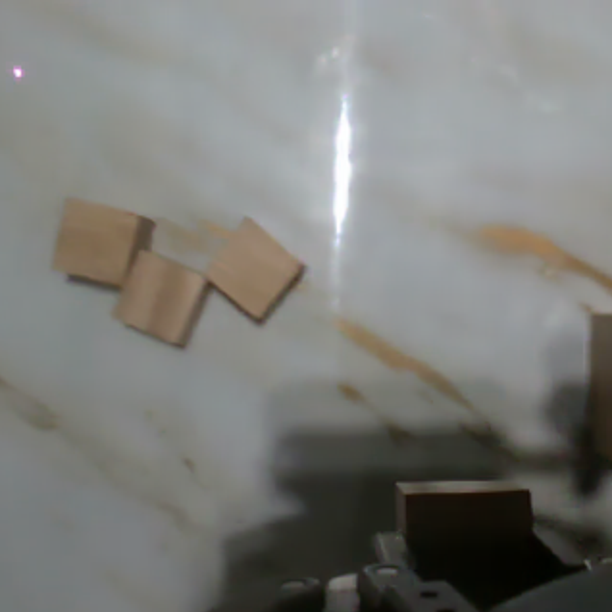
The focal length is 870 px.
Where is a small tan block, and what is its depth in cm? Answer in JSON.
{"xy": [162, 297], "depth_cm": 34.7}
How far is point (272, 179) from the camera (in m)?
0.372
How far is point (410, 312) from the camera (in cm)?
37.6
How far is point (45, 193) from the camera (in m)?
0.373
